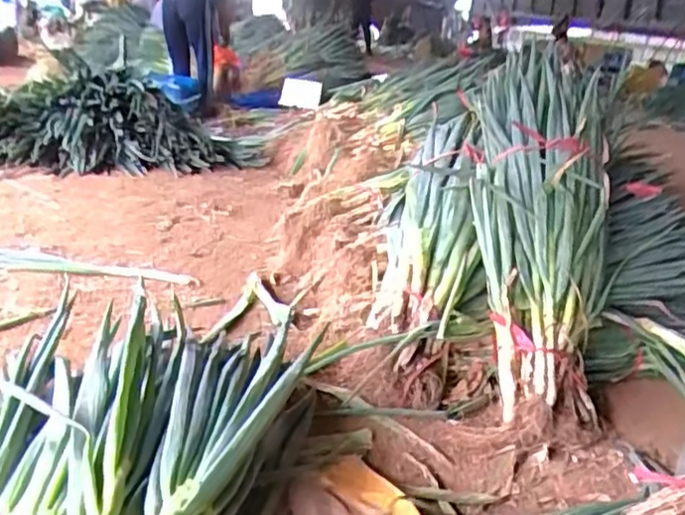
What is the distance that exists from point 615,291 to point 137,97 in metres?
2.015

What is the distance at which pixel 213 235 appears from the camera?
82.40 inches

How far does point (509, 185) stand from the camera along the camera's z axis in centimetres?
138.4

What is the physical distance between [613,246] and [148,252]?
126.3 centimetres

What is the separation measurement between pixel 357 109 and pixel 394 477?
5.865 feet

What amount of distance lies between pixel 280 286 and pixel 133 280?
398mm

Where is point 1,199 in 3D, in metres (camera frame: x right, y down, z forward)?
(-1.177, -0.200, 2.235)

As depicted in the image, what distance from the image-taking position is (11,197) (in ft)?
7.291

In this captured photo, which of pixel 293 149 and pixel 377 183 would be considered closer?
pixel 377 183

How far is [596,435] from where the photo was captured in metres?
1.280

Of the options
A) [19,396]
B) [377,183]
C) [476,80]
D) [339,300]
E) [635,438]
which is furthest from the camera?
[476,80]

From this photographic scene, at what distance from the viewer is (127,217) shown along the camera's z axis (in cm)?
207.3

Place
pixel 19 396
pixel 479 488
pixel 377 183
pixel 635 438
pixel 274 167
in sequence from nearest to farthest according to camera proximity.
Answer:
pixel 19 396 → pixel 479 488 → pixel 635 438 → pixel 377 183 → pixel 274 167

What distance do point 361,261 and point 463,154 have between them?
1.148 feet

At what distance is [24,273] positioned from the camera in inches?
67.44

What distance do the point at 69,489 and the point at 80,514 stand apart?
0.119ft

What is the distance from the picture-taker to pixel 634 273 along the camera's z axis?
1468mm

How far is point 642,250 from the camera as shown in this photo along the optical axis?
1496 millimetres

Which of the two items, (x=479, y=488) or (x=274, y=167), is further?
(x=274, y=167)

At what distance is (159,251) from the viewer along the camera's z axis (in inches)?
78.54

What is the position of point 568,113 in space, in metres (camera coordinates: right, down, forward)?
(0.493, -0.313, 1.414)

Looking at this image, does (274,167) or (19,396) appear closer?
(19,396)

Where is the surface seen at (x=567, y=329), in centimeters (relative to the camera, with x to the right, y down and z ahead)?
(46.4, 14.8, 133.4)
